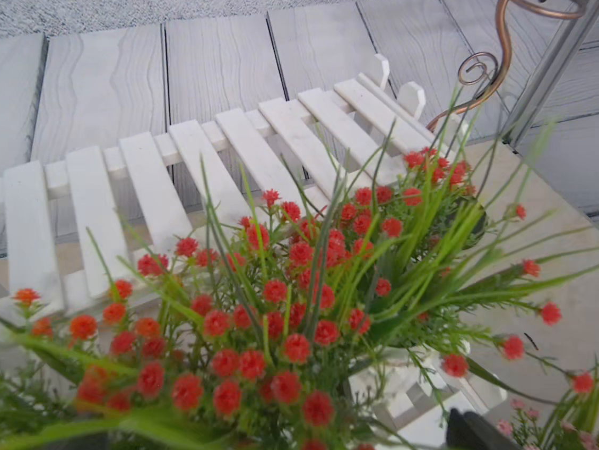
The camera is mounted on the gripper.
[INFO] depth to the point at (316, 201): 7.6 inches.
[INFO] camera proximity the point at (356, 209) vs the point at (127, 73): The point at (356, 209).
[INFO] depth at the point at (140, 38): 14.8 inches.
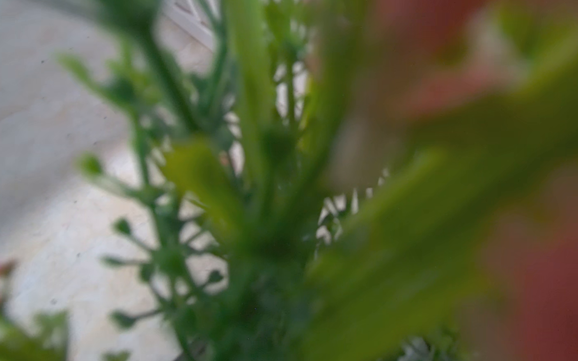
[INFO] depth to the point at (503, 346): 1.9 inches.
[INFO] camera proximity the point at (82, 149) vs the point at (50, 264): The point at (50, 264).
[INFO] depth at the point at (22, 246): 7.9 inches.
